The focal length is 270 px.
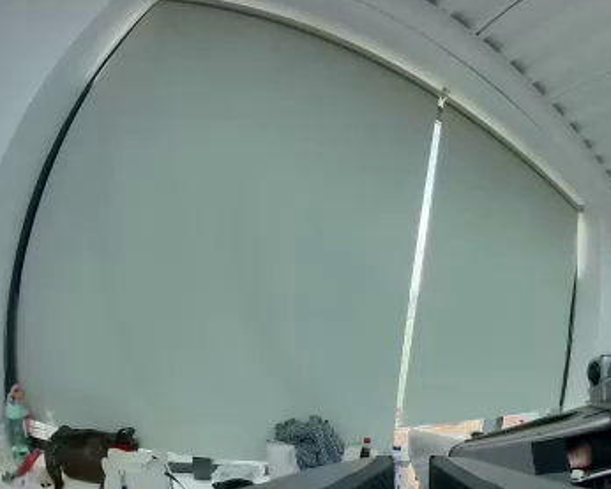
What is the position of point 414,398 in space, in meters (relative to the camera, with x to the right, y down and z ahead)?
(0.470, 0.710, 1.027)

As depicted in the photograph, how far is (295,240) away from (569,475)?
108.7 centimetres

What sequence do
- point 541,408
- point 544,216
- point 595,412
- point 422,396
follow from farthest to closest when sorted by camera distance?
point 544,216 → point 541,408 → point 422,396 → point 595,412

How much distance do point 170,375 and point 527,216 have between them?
2.179 meters

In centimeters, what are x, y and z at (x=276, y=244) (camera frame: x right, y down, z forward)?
(-11.3, -0.1, 110.7)

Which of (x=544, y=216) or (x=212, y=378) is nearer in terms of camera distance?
(x=212, y=378)

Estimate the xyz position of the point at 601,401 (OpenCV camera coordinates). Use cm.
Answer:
(17.3, 8.7, 7.4)

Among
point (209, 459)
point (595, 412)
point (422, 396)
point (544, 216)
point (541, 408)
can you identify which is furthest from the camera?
point (544, 216)

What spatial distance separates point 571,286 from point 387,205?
5.872 feet

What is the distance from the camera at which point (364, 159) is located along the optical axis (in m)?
1.269

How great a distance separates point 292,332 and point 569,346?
7.147 ft

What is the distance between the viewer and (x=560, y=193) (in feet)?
5.314

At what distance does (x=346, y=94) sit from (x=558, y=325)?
212.2cm

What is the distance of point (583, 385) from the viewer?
109.4cm

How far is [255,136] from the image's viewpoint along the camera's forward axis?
3.958 ft

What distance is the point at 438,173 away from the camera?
1345mm

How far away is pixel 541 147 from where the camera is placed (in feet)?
4.838

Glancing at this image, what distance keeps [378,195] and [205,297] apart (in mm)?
837

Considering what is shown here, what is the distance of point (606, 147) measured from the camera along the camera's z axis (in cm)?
130.9

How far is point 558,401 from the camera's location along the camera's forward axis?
117.9cm

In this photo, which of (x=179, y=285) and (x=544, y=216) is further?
(x=544, y=216)

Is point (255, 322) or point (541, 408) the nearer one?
point (255, 322)

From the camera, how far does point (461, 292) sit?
120.7cm
